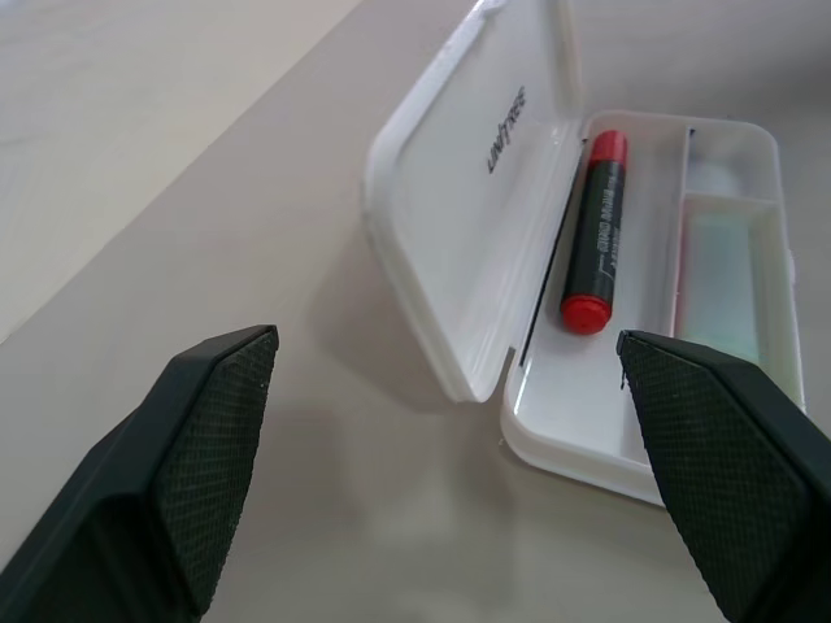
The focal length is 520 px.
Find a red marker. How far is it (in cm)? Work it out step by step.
Pixel: (592, 266)
Edges: (577, 230), (618, 235)
Size in pixels = √((618 − 577)² + (235 − 230)²) = 41 px
True size ≈ 1.5 cm
Distance = focal length × true size / size in pixels = 520 × 1.5 / 41 = 19.0 cm
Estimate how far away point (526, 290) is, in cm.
17.0
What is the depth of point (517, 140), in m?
0.17
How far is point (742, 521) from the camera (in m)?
0.07
